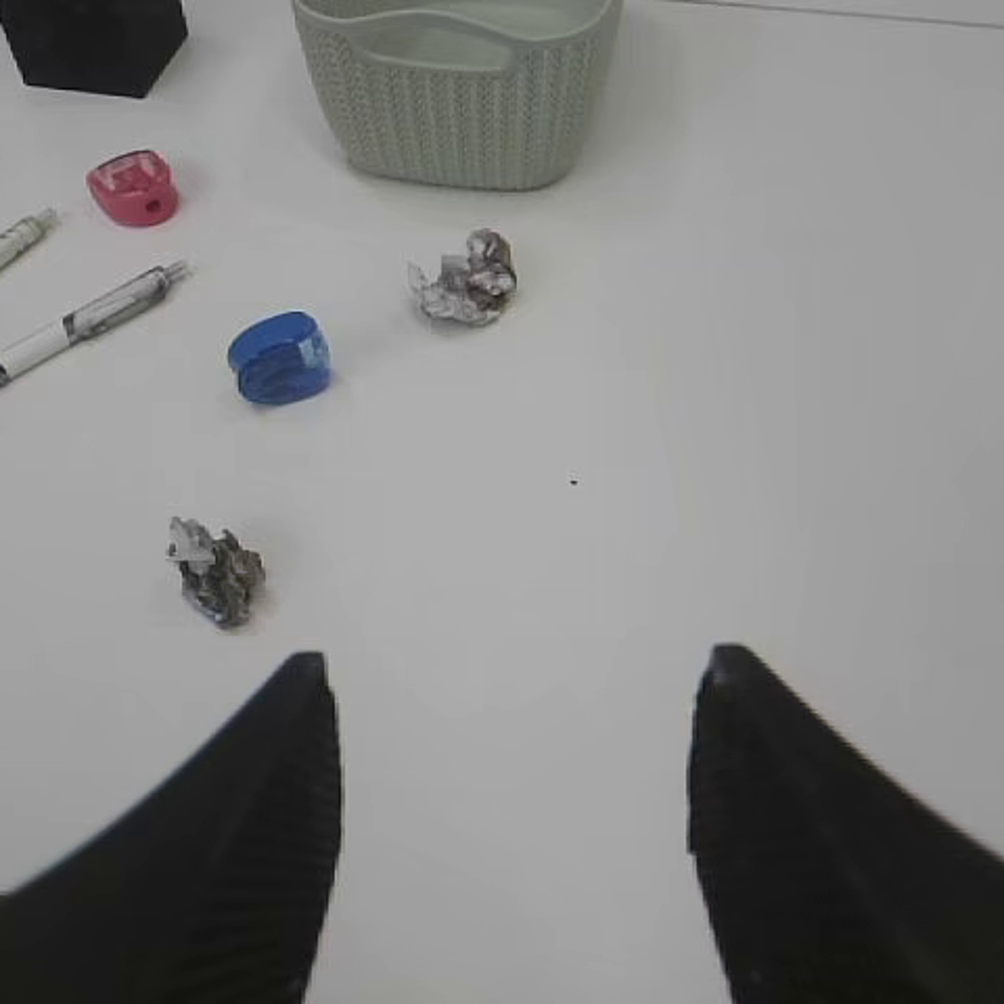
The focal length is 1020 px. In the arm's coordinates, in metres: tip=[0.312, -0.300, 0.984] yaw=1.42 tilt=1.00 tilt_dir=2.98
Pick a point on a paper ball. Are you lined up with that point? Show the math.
Paper ball: pixel (218, 572)
Where the gripper would land if lowered straight down: (482, 950)
Offset right in the image: about -0.096 m
Offset up in the image: about 0.124 m
Image right, in the arm's axes = (cos(yaw), sin(yaw)) = (cos(1.42), sin(1.42)) = (0.150, 0.989)
Image up, in the arm's axes = (-sin(yaw), cos(yaw)) = (-0.989, 0.150)
Move = offset right * image right + offset up * image up = -0.096 * (0.150, 0.989) + 0.124 * (-0.989, 0.150) = (-0.137, -0.076) m
Target = tip + move = (0.312, -0.300) + (-0.137, -0.076) = (0.175, -0.376) m
Length of the move = sqrt((-0.137)^2 + (-0.076)^2) = 0.157 m
Lined up (within 0.02 m)? 0.157 >= 0.02, so no
